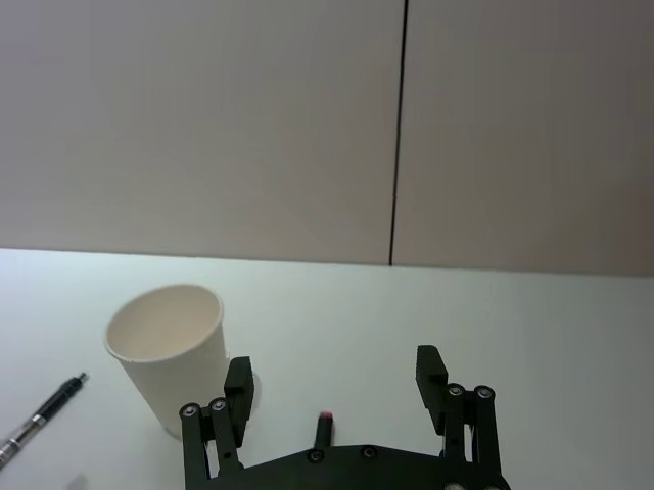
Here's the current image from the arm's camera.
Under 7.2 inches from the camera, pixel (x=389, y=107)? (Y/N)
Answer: N
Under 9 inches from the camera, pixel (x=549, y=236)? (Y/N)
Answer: N
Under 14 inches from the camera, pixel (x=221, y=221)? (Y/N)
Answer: N
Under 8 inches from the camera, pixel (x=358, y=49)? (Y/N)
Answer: N
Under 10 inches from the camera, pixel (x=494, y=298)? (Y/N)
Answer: N
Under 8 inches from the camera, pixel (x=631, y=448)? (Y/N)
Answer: N
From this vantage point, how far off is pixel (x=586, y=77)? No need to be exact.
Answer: About 15 inches
